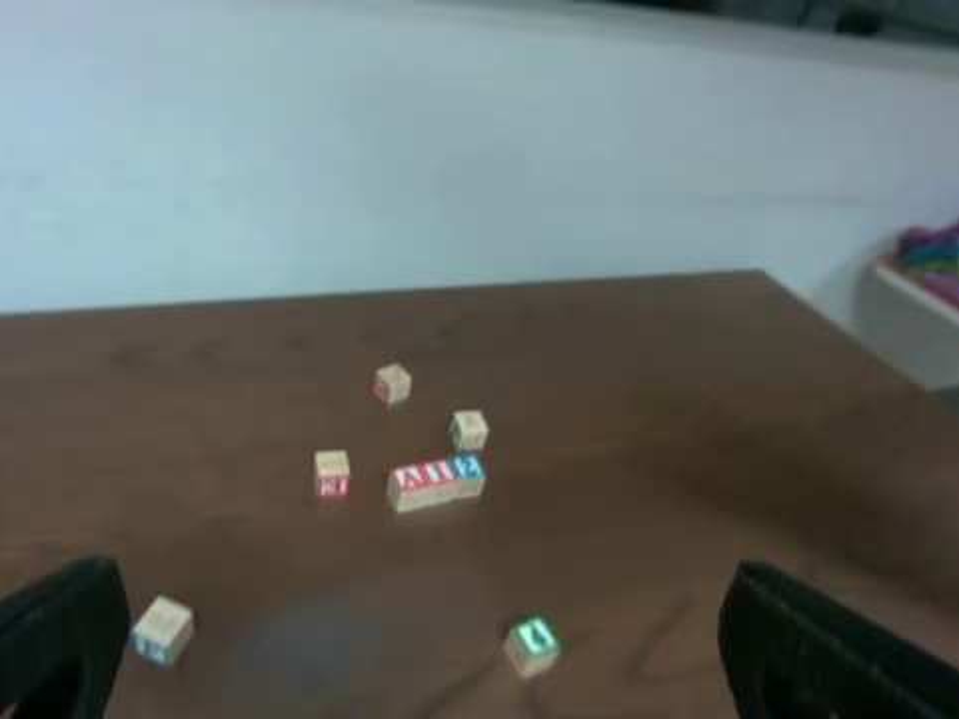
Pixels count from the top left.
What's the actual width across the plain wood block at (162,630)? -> 1.5 inches.
